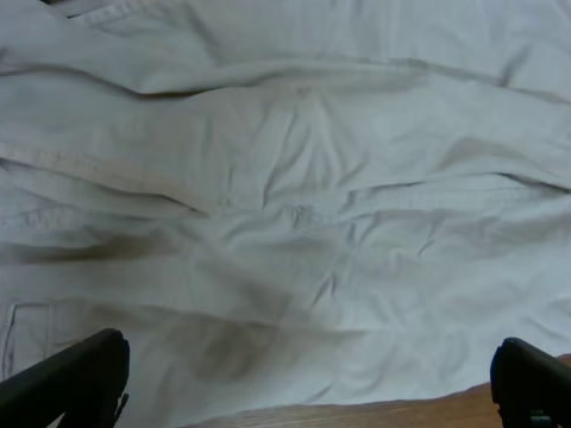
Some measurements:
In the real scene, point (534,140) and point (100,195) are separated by 327mm, point to point.
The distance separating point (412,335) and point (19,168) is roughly 291mm.
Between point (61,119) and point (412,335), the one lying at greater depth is point (412,335).
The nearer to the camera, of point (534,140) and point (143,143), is point (143,143).
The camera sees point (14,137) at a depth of 244mm.
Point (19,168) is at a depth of 246mm.
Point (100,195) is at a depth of 254mm.
